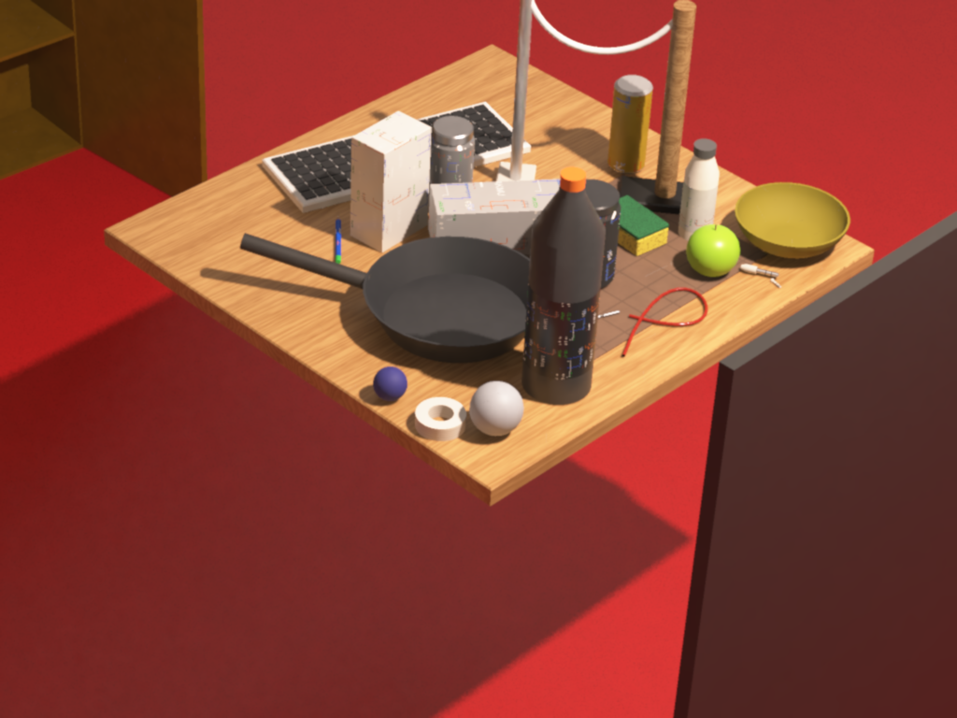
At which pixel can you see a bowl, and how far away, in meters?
(792, 219), 3.405 meters

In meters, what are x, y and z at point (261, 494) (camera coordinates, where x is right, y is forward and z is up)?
(-0.359, 4.108, -0.223)

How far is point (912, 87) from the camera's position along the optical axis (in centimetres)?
524.1

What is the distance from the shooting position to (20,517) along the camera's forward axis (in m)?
4.04

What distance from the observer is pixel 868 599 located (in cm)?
305.3

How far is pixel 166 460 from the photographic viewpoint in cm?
416.6

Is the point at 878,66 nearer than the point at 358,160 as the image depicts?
No

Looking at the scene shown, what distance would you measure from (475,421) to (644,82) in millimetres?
673

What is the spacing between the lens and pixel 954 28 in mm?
5449

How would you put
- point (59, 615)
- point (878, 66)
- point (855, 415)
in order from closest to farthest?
point (855, 415) → point (59, 615) → point (878, 66)

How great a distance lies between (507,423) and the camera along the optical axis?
2981 mm

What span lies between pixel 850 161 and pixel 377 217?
1942 mm

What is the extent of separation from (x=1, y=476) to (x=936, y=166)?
201.3 cm

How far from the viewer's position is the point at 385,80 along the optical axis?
203.48 inches

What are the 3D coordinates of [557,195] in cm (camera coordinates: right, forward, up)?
(9.3, 292.6, 19.2)

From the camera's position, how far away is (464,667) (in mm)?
3806

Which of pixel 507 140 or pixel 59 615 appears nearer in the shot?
pixel 507 140

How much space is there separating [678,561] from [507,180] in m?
0.87
